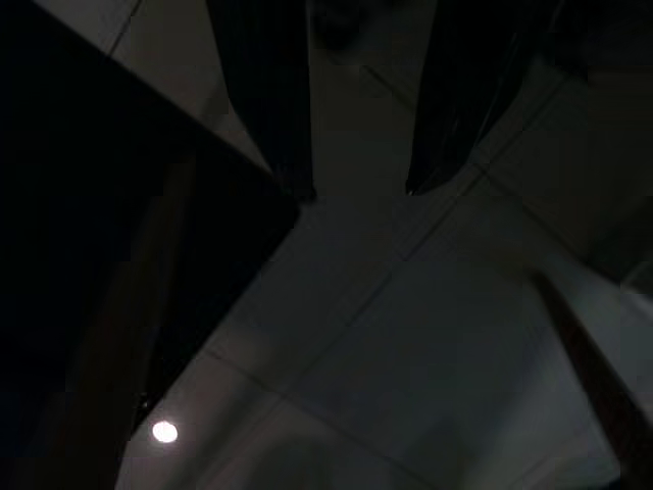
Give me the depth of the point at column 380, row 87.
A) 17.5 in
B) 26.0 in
B

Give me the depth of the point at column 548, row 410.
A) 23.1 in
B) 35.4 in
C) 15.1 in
B

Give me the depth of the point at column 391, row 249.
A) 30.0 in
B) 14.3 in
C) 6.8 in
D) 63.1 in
A

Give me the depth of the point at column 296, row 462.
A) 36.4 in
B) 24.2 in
A

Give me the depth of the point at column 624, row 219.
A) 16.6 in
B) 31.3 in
B

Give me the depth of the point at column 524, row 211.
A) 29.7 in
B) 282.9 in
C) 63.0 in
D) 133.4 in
A

